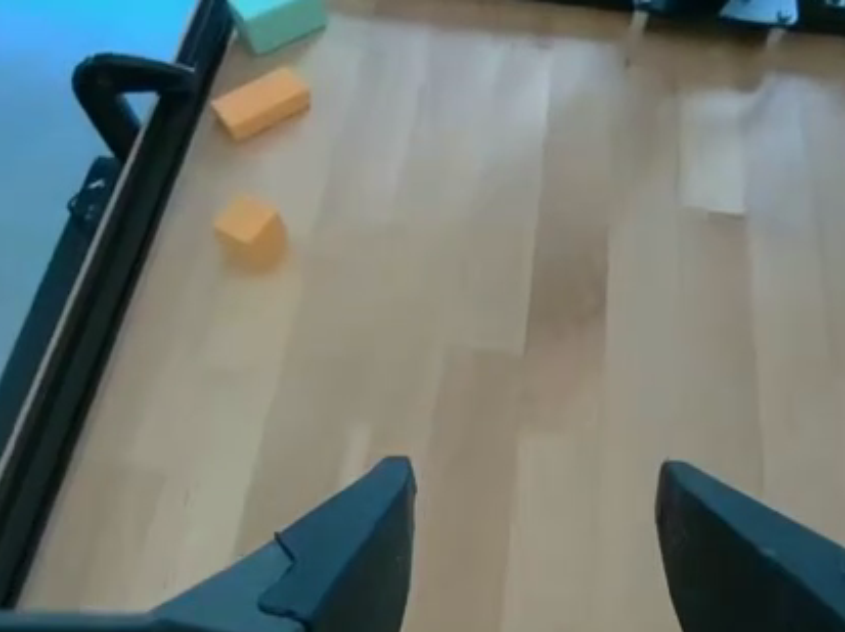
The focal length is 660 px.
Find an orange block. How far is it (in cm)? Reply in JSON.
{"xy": [260, 103], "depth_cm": 46.3}
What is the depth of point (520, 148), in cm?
47.8
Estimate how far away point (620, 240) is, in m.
0.45
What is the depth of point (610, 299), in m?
0.42
